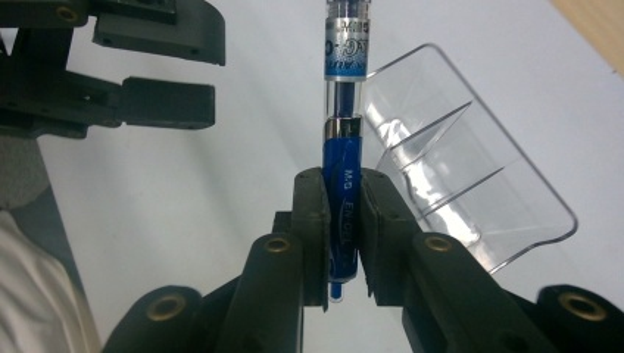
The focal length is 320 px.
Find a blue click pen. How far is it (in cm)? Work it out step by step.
Location: (348, 27)
Opposite edges: (324, 150), (360, 150)
Apparent span = 360 - 324 = 36 px
Real span ≈ 1.0 cm
Distance = focal length × real span / apparent span = 320 × 1.0 / 36 = 8.9 cm
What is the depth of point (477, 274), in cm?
6.2
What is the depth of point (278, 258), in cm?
6.8
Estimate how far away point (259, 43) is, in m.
0.31
